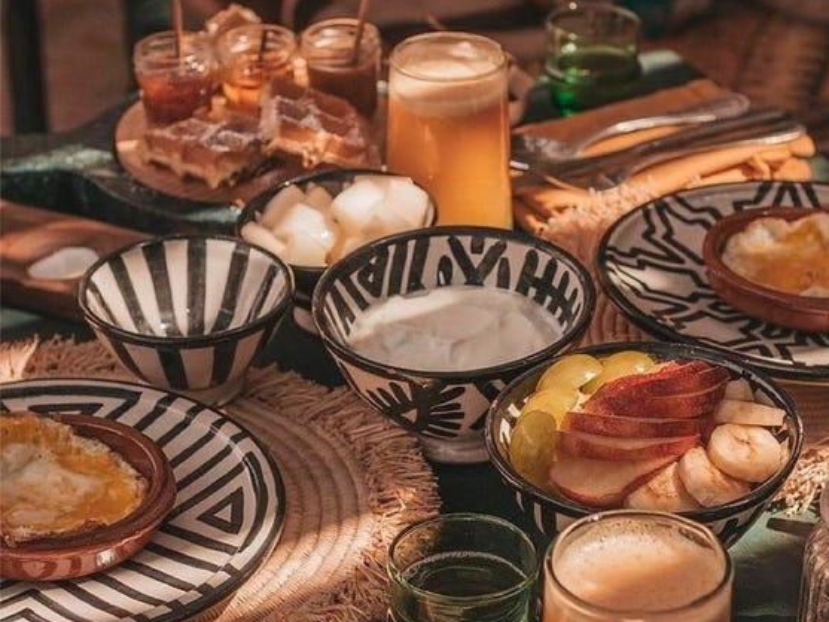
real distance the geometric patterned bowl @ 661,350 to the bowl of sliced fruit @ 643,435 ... 0.3 ft
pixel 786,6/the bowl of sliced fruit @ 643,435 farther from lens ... Pixel 786,6
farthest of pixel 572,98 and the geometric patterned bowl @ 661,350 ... Pixel 572,98
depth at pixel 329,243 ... 4.9 ft
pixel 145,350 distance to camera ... 4.5 ft
